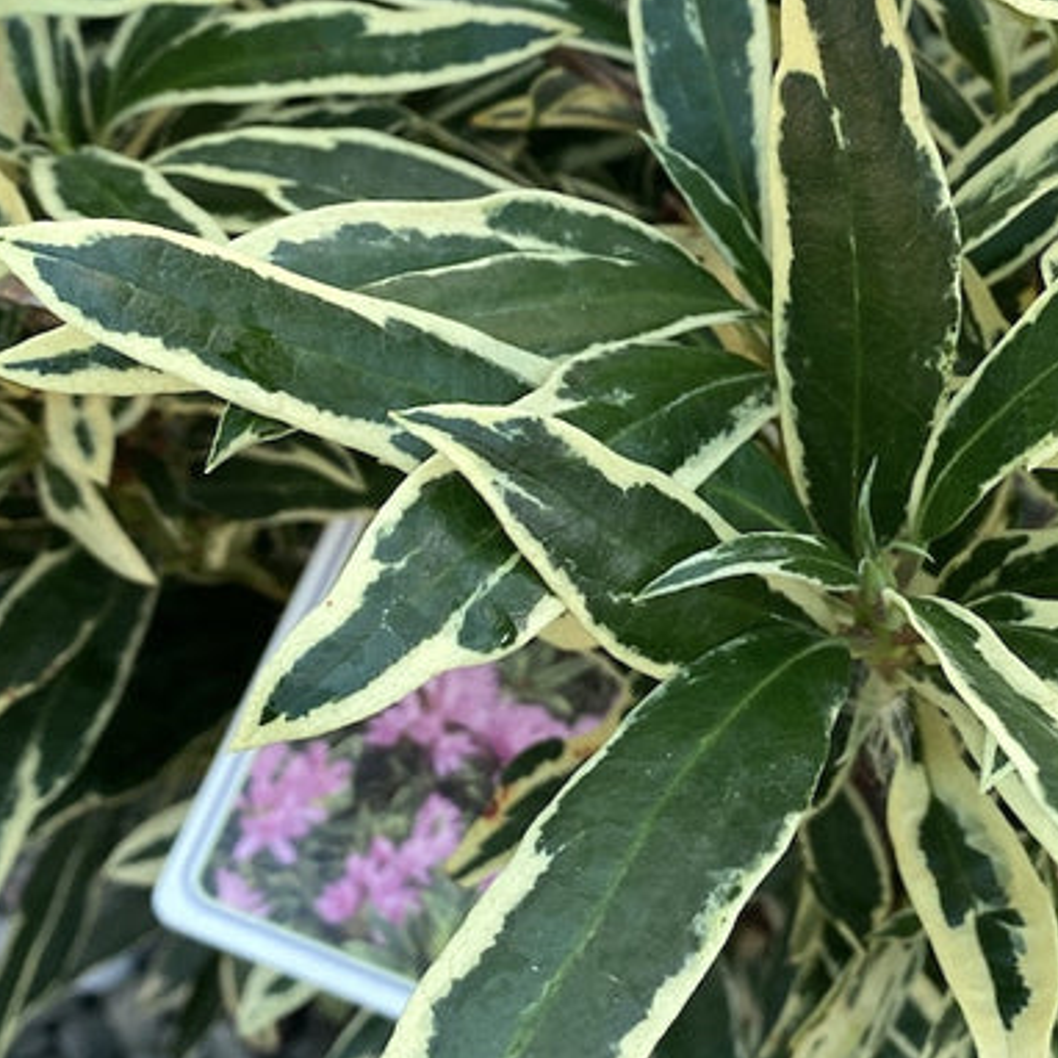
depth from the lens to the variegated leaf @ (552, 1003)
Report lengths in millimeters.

About 321 mm

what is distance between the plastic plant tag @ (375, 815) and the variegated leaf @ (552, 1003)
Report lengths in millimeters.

About 151 mm

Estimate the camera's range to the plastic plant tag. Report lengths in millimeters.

About 466 mm

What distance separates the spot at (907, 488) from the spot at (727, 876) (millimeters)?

About 61 mm

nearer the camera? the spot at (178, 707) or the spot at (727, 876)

The spot at (727, 876)

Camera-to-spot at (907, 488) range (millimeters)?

About 369 mm

